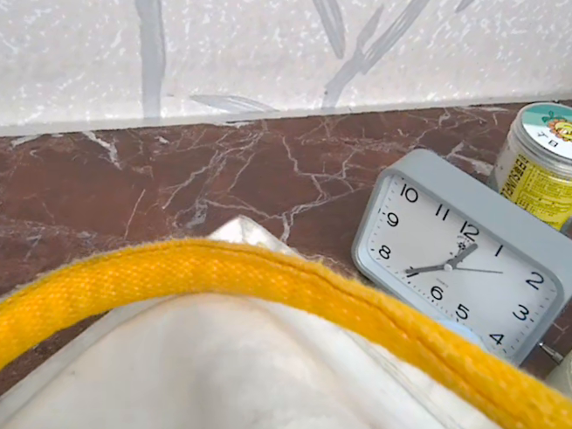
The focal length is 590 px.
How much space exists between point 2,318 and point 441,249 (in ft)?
1.197

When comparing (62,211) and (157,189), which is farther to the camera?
(157,189)

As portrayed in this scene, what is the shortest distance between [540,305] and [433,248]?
0.261ft

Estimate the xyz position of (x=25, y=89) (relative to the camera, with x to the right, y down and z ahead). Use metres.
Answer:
(-0.257, -0.114, 0.562)

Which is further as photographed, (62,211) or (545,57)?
(545,57)

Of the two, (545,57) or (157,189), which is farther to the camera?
(545,57)

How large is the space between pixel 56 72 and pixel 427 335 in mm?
540

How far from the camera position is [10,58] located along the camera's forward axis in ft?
1.765

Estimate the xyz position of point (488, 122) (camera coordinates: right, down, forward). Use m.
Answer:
(0.225, -0.095, 0.685)

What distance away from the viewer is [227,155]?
22.61 inches

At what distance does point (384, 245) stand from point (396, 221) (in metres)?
0.025

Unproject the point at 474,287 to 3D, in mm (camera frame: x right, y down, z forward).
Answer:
(135, 50, 436)

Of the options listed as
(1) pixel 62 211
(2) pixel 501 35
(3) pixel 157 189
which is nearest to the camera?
(1) pixel 62 211

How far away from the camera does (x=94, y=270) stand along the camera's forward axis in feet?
0.426

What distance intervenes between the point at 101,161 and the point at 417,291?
0.303 meters

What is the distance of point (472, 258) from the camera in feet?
1.408

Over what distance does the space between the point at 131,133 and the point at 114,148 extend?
28mm

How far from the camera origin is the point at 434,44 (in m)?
0.685

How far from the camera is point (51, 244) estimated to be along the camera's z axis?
1.517 ft

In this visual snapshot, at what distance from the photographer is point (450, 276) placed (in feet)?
1.466

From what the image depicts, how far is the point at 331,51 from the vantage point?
0.646 meters

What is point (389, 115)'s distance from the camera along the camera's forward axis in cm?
66.3

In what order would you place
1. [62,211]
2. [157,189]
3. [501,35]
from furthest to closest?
[501,35], [157,189], [62,211]
